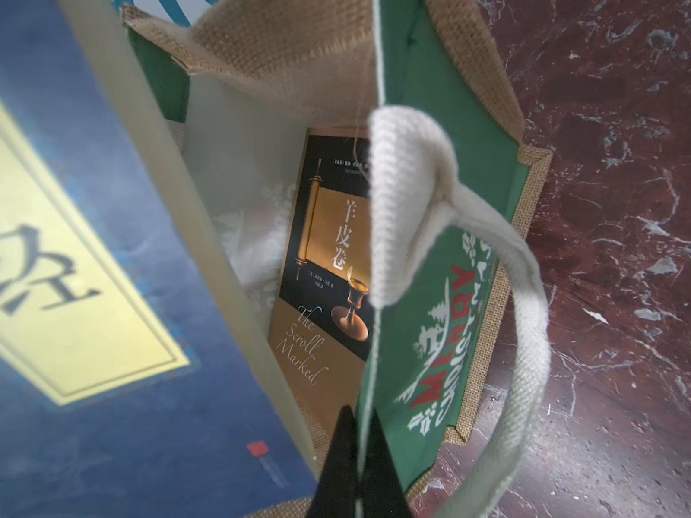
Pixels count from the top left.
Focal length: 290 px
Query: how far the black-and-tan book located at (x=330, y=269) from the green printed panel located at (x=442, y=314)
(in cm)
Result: Roughly 11.2 cm.
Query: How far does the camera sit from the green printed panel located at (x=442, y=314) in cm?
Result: I'd estimate 13.4 cm.
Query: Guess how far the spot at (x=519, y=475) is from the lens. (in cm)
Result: Roughly 24.4 cm from the viewpoint.
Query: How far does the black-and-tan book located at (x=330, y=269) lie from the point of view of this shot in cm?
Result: Close to 22.9 cm.
